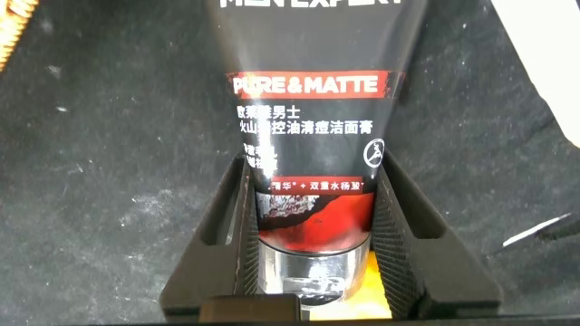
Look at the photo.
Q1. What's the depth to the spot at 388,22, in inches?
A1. 3.1 inches

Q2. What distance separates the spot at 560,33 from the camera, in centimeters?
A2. 10.4 centimeters

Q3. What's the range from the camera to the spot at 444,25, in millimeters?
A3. 103 millimeters

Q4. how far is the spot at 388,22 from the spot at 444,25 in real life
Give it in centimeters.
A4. 4.0 centimeters

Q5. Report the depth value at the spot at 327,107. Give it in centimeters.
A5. 8.5 centimeters

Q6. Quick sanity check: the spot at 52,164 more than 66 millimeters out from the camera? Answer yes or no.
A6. Yes

